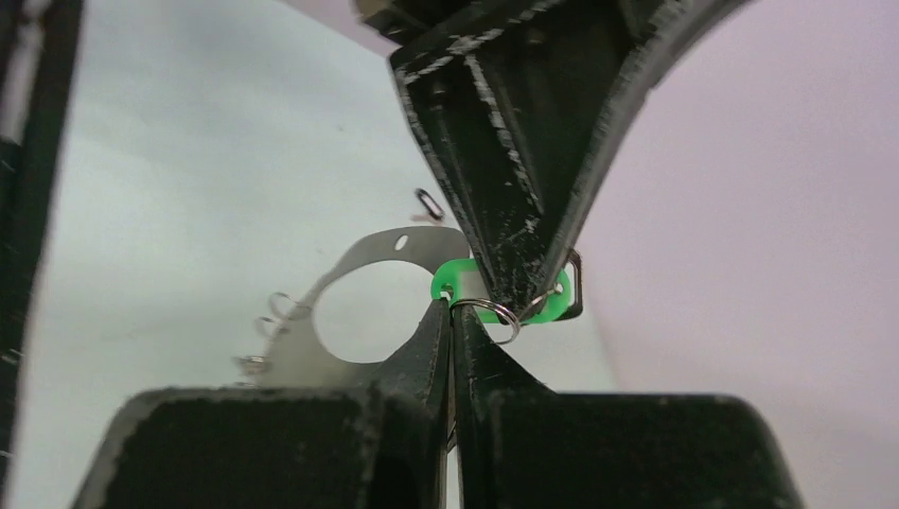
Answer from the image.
Report the distance the green tag @ column 457, row 276 lies ahead of the fingertips along the gripper's heading. (in meters)
Answer: 0.015 m or so.
how far left or right do the fingers have to go to be in line with the green tag @ column 457, row 276
(in meters)
Answer: Just about 0.002 m to the right.
